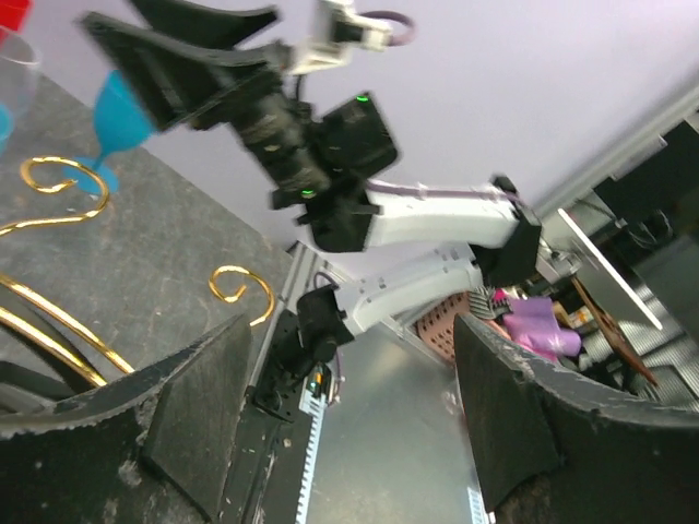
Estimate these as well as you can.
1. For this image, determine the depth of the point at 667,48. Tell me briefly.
The camera is separated from the point at 667,48 by 66.4 cm.
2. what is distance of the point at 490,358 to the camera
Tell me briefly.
Along the camera's viewing axis, the point at 490,358 is 10.5 cm out.
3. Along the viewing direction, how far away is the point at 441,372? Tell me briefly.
In camera coordinates, the point at 441,372 has a depth of 98.1 cm.
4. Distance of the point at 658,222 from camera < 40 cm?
no
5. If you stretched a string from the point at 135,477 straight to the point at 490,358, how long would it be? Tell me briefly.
The straight-line distance between the point at 135,477 and the point at 490,358 is 7.9 cm.
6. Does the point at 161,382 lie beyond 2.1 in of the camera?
yes
